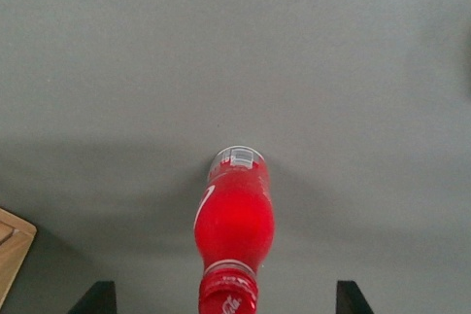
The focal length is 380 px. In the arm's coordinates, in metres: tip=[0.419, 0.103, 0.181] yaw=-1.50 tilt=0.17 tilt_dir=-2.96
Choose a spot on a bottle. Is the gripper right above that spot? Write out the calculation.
Bottle: at (233, 227)
Where the gripper would land: (223, 260)
Error right in the image ≈ 0.004 m
Error up in the image ≈ 0.000 m
Image right, in the arm's axes = (cos(yaw), sin(yaw)) = (cos(-1.50), sin(-1.50)) = (0.071, -0.997)
Image up, in the arm's axes = (-sin(yaw), cos(yaw)) = (0.997, 0.071)
Move = error right × image right + error up × image up = 0.004 × (0.071, -0.997) + 0.000 × (0.997, 0.071) = (0.000, -0.004) m
Goal = tip + move = (0.419, 0.103) + (0.000, -0.004) = (0.419, 0.099) m
Length of the move = √(0.000² + (-0.004)²) = 0.004 m
Lined up (within 0.02 m)? 0.004 < 0.02, so yes
